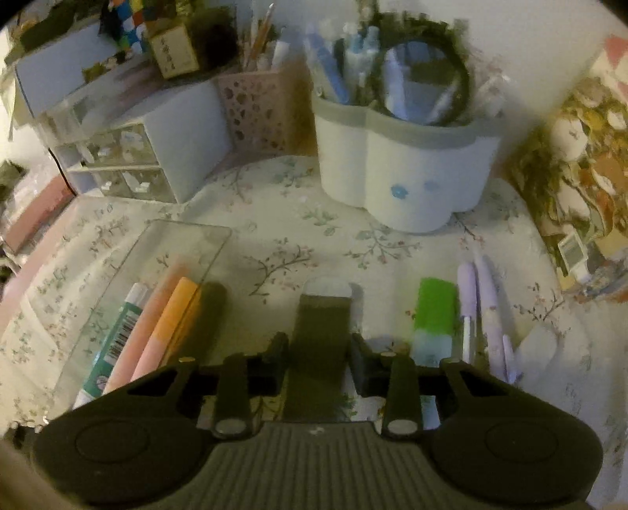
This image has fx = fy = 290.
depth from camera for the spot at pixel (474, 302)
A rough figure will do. approximately 17cm
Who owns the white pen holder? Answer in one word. Unknown
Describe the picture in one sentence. A black gripper reaches over a desk with a floral cloth, where pens, markers and other stationery lie in front of pen holders and a small set of drawers.
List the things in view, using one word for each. Gripper, markers, pens, holders, drawers, tray, tablecloth
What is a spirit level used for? Checking that surfaces are level
